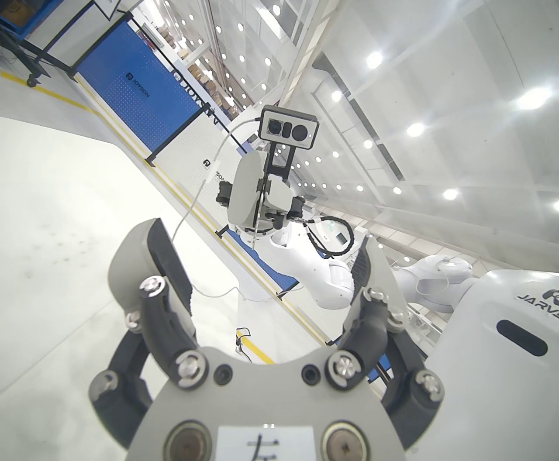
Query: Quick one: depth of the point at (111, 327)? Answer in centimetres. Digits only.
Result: 25.0
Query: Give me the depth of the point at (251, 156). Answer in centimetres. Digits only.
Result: 17.6
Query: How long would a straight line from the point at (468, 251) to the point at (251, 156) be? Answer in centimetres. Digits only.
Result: 914.4
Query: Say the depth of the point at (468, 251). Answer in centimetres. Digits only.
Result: 657.6
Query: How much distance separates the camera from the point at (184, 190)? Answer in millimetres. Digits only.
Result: 2953
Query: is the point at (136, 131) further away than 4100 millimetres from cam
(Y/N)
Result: N
